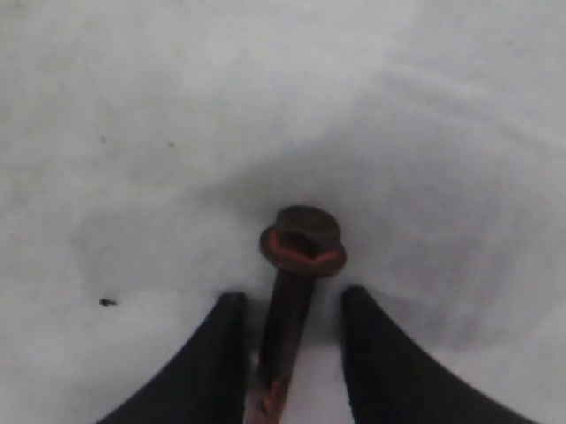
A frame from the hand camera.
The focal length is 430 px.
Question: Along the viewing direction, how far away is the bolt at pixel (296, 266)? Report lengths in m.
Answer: 0.089 metres.

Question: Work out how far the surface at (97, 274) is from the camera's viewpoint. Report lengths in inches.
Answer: 4.2 inches.

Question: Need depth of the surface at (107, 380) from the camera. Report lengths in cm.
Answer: 11.9 centimetres.

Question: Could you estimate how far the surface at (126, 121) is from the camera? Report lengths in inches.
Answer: 3.6 inches.

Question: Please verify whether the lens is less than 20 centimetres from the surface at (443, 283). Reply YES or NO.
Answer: YES.

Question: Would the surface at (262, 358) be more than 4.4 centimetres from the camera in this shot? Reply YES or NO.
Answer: YES.

